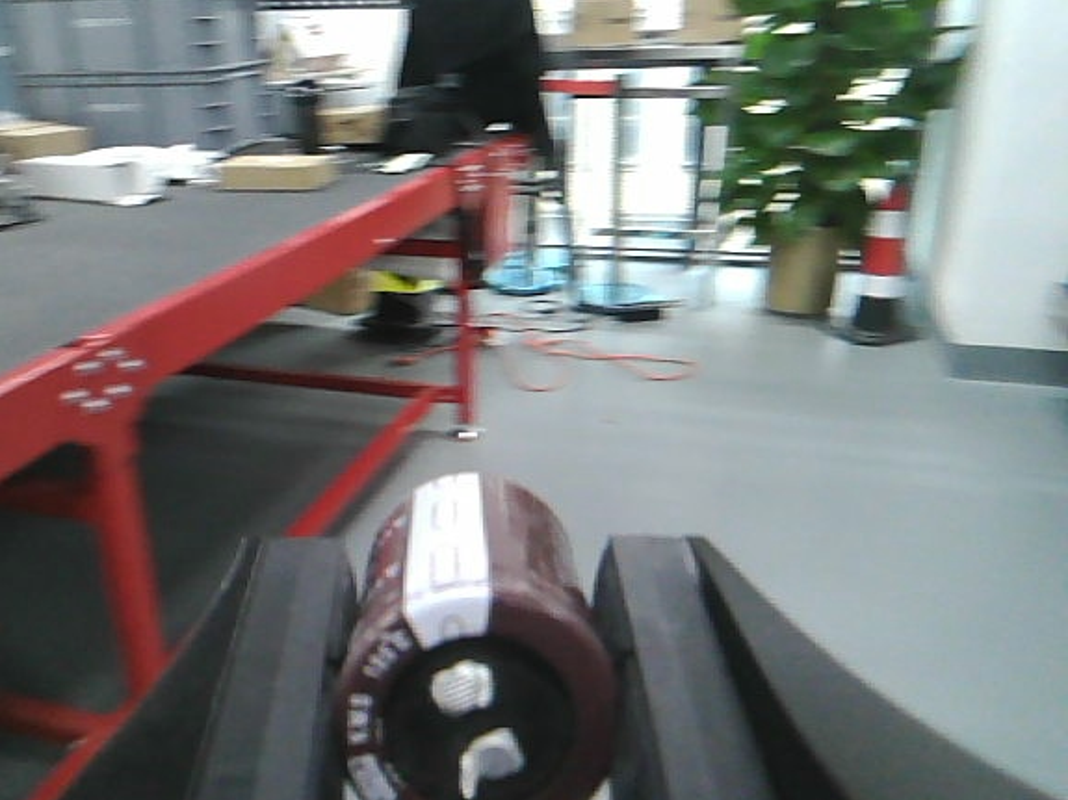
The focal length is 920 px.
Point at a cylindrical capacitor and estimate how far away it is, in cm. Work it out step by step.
Position in the image: (474, 652)
Endpoints: (346, 650), (608, 650)
Size in pixels = 608 - 346 = 262 px
Real size ~ 2.8 cm
Distance from the camera = focal length * real size / size in pixels = 920 * 2.8 / 262 = 9.8 cm
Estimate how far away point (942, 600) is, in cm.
187.4
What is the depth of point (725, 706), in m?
0.088
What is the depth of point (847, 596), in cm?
188.4
